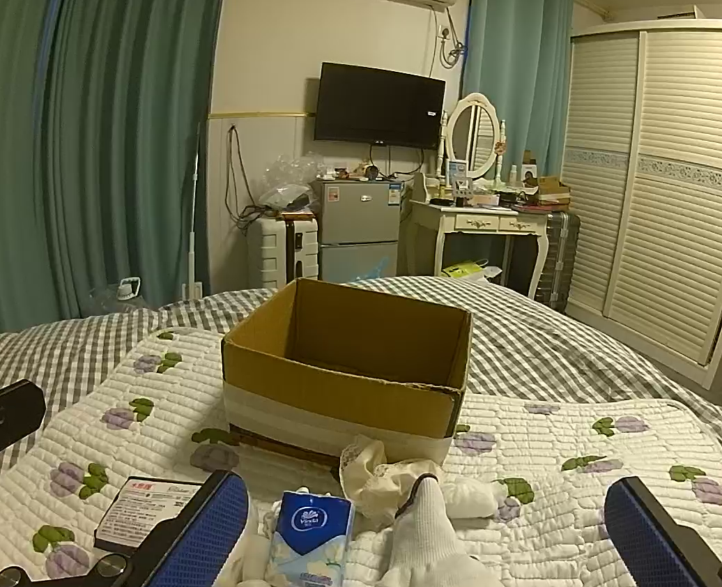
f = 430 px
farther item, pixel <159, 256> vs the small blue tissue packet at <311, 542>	pixel <159, 256>
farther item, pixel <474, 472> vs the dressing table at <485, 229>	the dressing table at <485, 229>
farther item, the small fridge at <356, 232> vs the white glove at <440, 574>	the small fridge
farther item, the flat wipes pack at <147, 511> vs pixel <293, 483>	pixel <293, 483>
